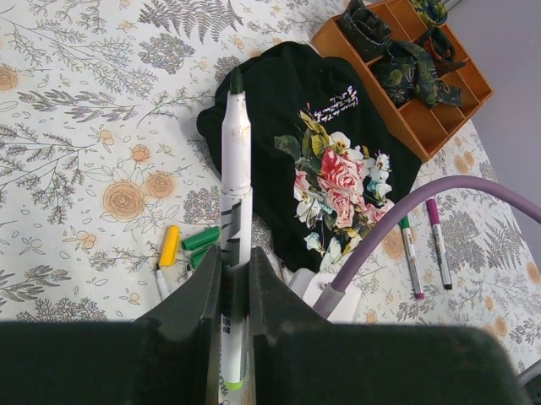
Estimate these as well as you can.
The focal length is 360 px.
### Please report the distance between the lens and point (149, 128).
Estimated at 15.1 inches.

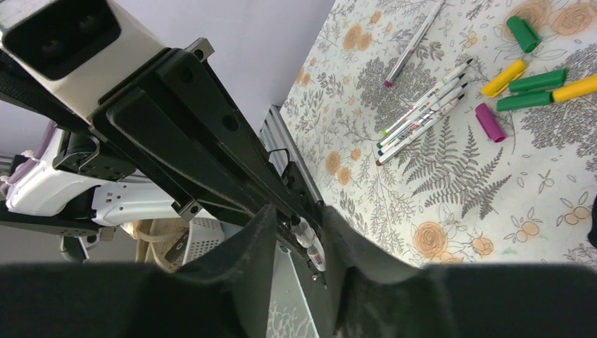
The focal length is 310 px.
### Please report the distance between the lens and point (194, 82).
Estimated at 6.2 inches.

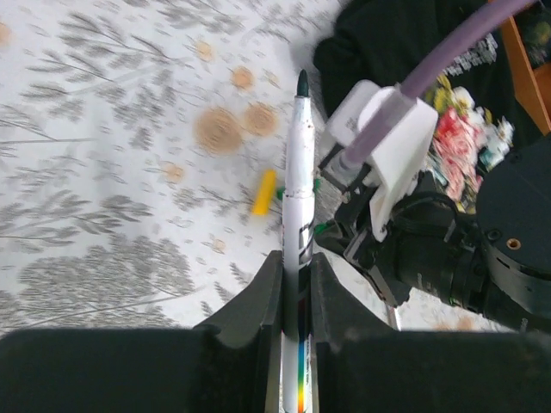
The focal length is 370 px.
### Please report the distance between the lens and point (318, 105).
Estimated at 14.1 inches.

